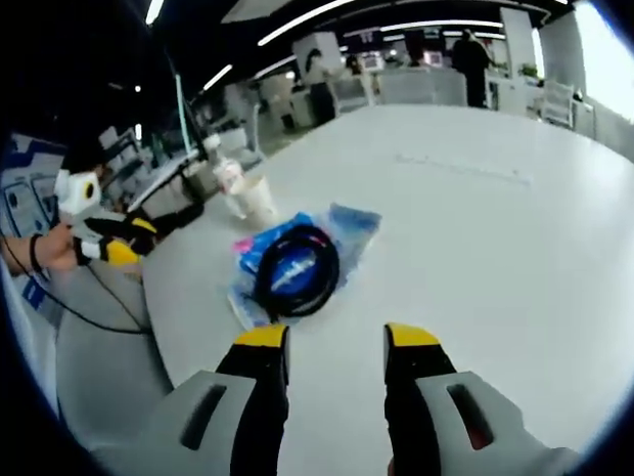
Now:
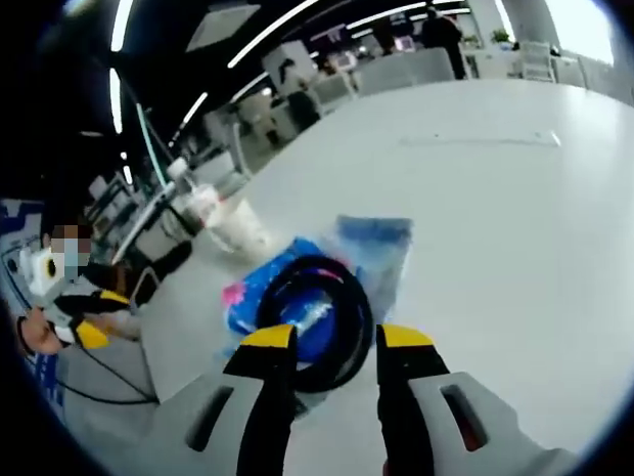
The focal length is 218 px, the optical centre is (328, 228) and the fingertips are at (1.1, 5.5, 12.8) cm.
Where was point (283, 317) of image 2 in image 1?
[279, 266]
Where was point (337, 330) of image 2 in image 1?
[315, 277]
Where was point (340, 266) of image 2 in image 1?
[325, 236]
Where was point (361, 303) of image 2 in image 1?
[335, 263]
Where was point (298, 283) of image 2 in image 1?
[294, 242]
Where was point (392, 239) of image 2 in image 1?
[365, 226]
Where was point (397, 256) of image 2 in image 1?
[366, 238]
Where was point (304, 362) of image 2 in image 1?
[287, 297]
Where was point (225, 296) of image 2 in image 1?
[235, 247]
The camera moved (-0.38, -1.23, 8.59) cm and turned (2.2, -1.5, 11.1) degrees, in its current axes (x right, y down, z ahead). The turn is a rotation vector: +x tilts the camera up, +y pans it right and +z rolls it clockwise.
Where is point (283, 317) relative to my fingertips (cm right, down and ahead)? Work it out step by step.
Same point in image 1: (279, 266)
Lens distortion: too large to triangulate
Depth by eye ≈ 16.9 cm
Right of the camera ≈ -3.8 cm
Down from the camera ≈ 7.5 cm
Offset = (right, down, depth) − fingertips = (-3.8, 7.5, 16.9) − (1.1, 5.5, 12.8) = (-4.9, 2.0, 4.1) cm
If I closed now, would that point be between the fingertips? no
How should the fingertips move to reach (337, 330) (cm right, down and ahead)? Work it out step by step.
Same point in image 1: (315, 277)
Lens distortion: too large to triangulate
Depth by eye ≈ 14.1 cm
Right of the camera ≈ 0.7 cm
Down from the camera ≈ 7.1 cm
Offset = (right, down, depth) − fingertips = (0.7, 7.1, 14.1) − (1.1, 5.5, 12.8) = (-0.4, 1.6, 1.3) cm
If I closed now, would that point be between the fingertips? maybe
